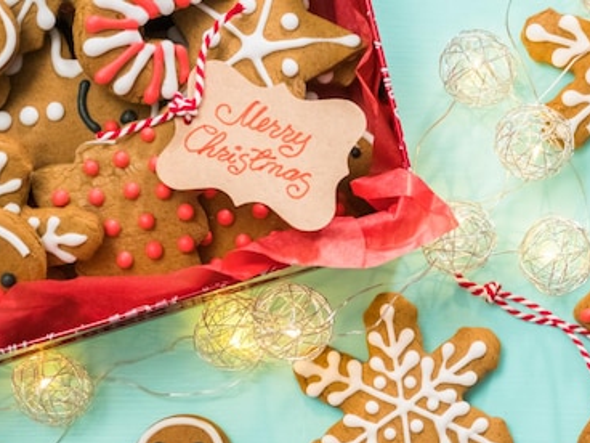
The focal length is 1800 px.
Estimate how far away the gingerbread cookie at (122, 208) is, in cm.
70.3
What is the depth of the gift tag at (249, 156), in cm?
68.9
